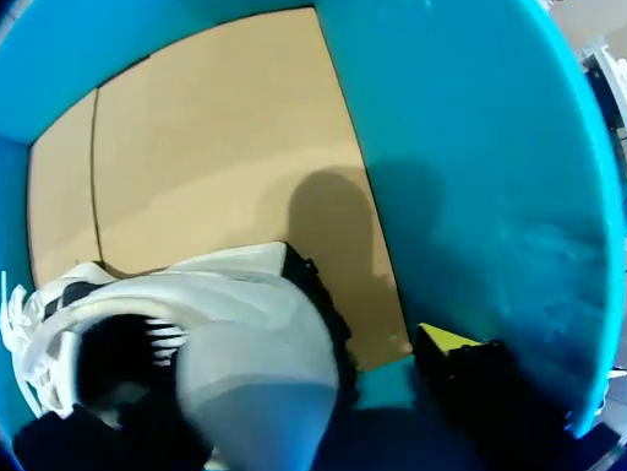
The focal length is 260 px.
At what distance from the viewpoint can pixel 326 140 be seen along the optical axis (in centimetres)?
15.6

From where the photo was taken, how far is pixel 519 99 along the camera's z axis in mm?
35

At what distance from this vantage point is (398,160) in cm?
10.7

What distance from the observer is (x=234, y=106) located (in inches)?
6.06

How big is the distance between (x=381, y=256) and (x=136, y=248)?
0.170 m

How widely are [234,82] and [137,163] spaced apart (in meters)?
0.091

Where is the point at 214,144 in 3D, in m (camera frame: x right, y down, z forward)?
(-0.066, -0.059, 0.154)

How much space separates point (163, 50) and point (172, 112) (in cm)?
7.2

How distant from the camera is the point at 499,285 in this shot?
0.195 feet

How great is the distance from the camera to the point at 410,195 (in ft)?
0.344

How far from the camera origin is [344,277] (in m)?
0.157

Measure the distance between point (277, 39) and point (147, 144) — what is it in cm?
12.3

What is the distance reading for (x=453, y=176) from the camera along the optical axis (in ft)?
0.229

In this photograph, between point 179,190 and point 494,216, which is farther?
point 179,190

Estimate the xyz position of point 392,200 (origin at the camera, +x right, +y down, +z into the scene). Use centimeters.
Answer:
(4.1, -1.8, 12.8)

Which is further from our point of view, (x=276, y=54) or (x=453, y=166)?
(x=276, y=54)

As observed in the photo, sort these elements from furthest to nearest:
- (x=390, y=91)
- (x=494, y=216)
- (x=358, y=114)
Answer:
(x=358, y=114)
(x=390, y=91)
(x=494, y=216)

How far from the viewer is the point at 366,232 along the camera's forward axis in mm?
157

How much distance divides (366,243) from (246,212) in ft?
0.251

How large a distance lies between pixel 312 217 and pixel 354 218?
0.026m

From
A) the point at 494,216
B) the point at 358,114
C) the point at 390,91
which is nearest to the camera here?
the point at 494,216

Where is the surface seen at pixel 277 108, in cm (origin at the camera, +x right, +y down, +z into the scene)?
(-2.6, -8.3, 15.5)
